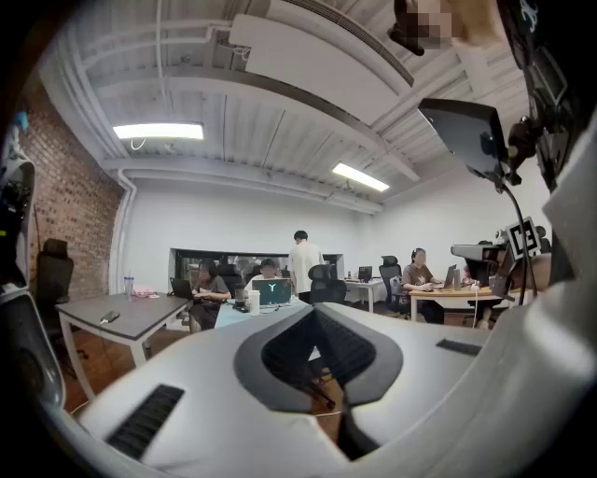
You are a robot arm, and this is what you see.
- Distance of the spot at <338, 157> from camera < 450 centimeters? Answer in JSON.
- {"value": true}
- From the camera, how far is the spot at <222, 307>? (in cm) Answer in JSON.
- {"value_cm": 102}
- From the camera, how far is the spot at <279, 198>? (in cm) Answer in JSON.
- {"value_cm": 271}
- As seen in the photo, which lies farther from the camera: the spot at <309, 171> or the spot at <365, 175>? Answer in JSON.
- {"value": "spot at <309, 171>"}
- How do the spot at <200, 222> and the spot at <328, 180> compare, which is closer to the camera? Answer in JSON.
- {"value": "spot at <200, 222>"}
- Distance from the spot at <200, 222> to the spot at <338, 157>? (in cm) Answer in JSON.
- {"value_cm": 254}
